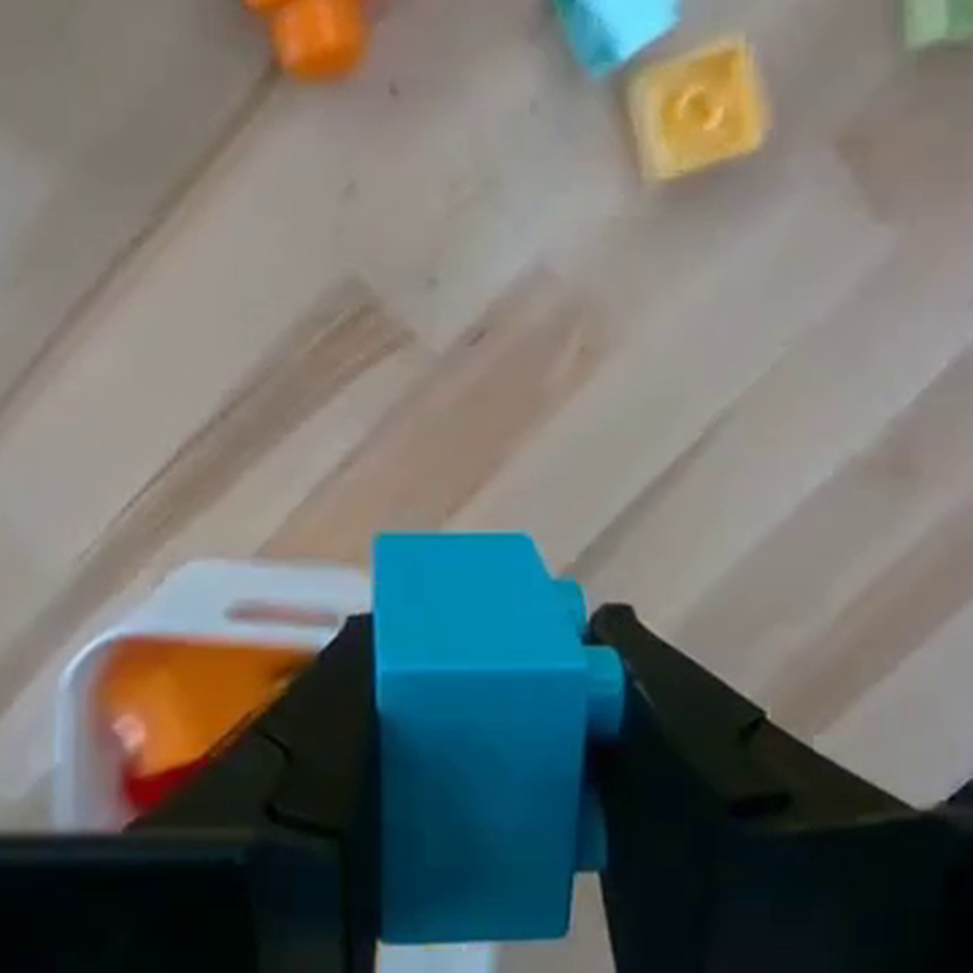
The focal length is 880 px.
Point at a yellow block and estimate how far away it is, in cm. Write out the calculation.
Pixel: (695, 95)
Opposite edges: (634, 128), (761, 89)
Span in pixels = sqrt((761 - 634)^2 + (128 - 89)^2) = 133 px
Actual span: about 3.9 cm
Distance from the camera = focal length * actual span / span in pixels = 880 * 3.9 / 133 = 25.8 cm
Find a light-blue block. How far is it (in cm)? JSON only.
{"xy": [498, 693], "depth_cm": 7.8}
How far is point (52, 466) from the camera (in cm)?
30.5
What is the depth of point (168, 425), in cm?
30.3
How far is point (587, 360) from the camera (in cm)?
30.2
